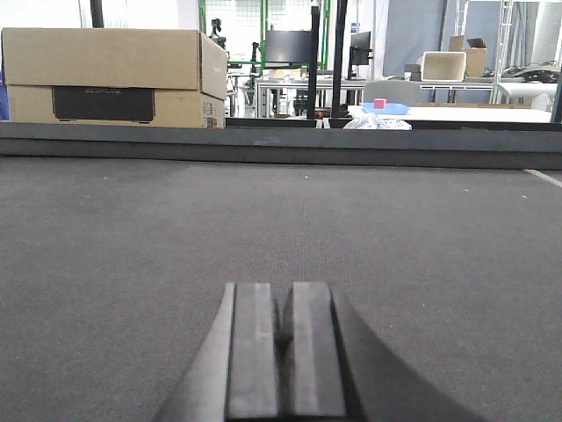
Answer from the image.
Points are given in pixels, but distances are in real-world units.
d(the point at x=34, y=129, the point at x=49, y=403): 89.7 cm
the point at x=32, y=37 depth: 101.9 cm
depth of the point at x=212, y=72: 110.4 cm
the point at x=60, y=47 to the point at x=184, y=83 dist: 29.8 cm
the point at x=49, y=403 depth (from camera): 31.5 cm
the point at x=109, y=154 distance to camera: 105.7 cm
